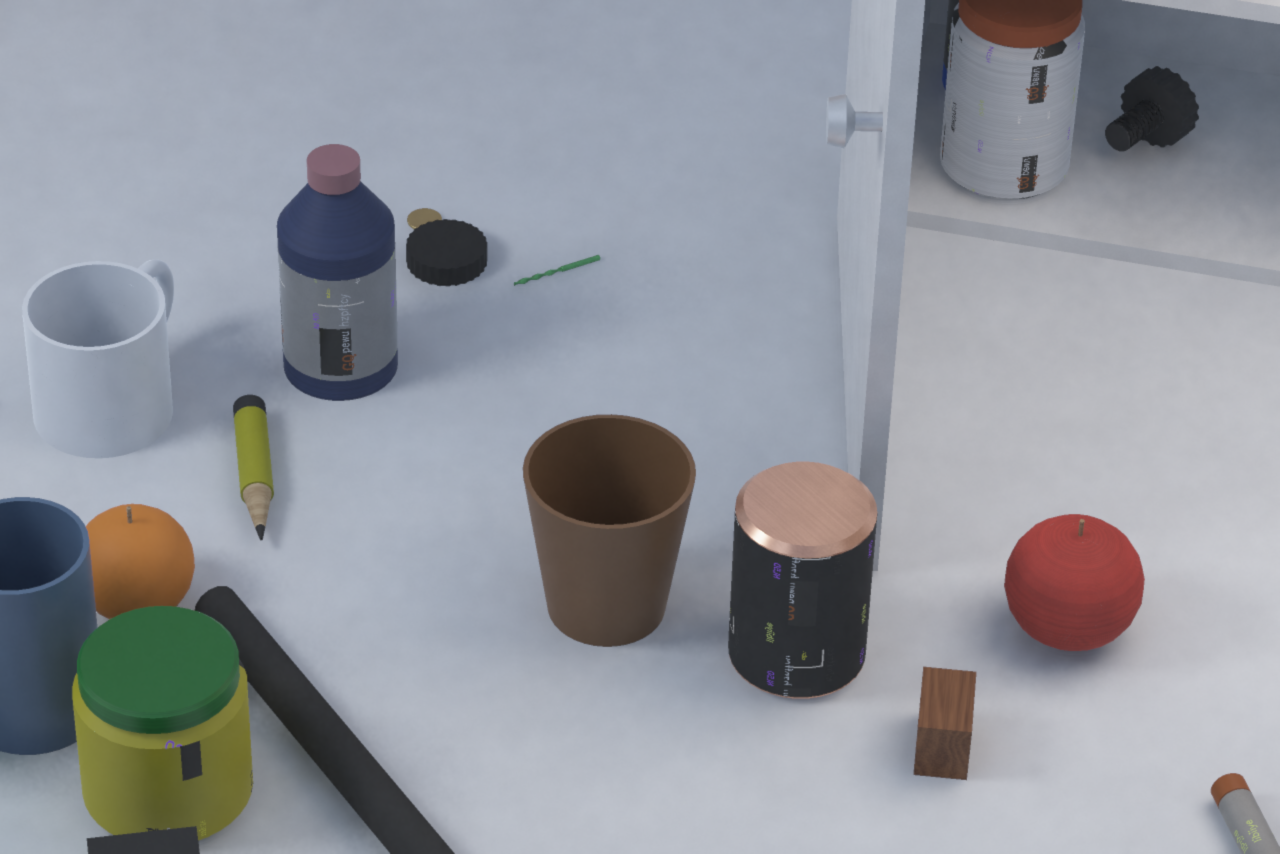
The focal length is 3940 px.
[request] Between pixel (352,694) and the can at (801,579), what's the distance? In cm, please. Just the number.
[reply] 25
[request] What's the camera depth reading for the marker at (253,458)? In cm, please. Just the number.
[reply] 220
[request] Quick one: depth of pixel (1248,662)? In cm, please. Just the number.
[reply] 212
